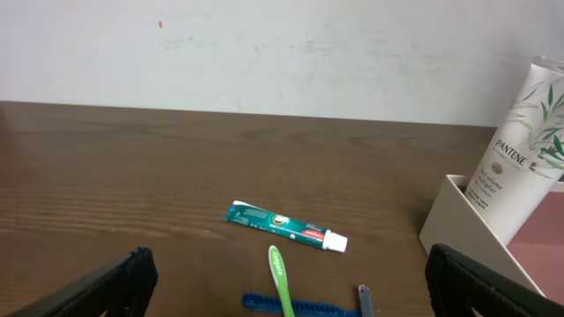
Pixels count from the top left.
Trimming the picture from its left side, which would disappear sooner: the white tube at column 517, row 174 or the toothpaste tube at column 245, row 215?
the toothpaste tube
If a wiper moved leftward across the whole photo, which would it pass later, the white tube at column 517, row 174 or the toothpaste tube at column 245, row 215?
the toothpaste tube
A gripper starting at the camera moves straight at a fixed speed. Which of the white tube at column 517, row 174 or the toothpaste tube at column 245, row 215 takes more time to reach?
the toothpaste tube
